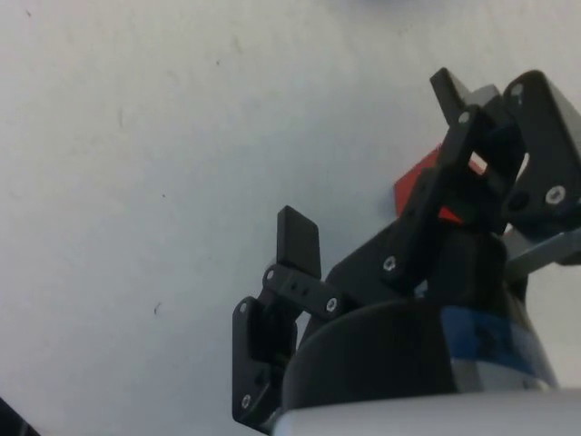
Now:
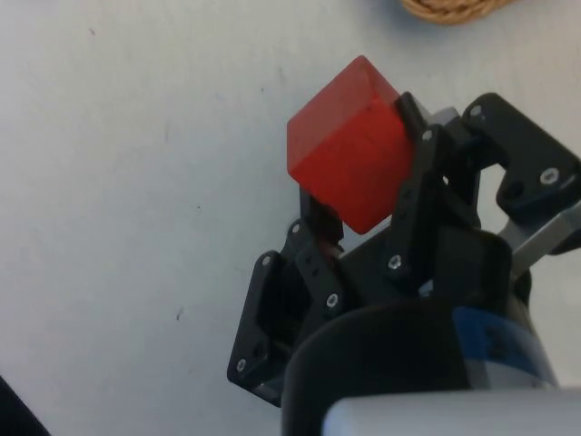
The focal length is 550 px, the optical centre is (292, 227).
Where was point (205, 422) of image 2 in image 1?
[198, 416]
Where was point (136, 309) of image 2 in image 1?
[113, 306]
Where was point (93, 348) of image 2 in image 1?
[73, 347]
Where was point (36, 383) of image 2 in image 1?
[22, 385]
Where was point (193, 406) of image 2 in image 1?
[184, 401]
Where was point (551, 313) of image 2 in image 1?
[552, 287]
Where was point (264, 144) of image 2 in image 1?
[227, 124]
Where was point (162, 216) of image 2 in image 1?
[128, 207]
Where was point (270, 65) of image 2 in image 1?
[223, 35]
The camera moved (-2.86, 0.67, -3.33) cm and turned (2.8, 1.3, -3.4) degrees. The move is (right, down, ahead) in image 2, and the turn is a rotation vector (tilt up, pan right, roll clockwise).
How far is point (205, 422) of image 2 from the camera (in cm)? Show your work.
In image 1: (198, 416)
Lens distortion: small
Corrected for the turn = (198, 416) rotated by (-2.8, -1.3, 3.4) degrees = (171, 441)
Disparity in x = 171 - 205 = -34 px
Pixels from centre = 171 - 292 = -121 px
Depth = (focal length × move right - pixels from centre × move ahead) / disparity = (550 × (-2.86) - (-121) × (-3.33)) / (-34) = (-1573 - 402.93) / (-34) = -1975.93 / (-34) = 58.1 cm
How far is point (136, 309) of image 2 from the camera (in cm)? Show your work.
In image 1: (113, 306)
Lens distortion: small
Corrected for the turn = (113, 306) rotated by (-2.8, -1.3, 3.4) degrees = (92, 323)
Disparity in x = 92 - 136 = -44 px
Pixels from centre = 92 - 292 = -200 px
Depth = (focal length × move right - pixels from centre × move ahead) / disparity = (550 × (-2.86) - (-200) × (-3.33)) / (-44) = (-1573 - 666) / (-44) = -2239 / (-44) = 50.9 cm
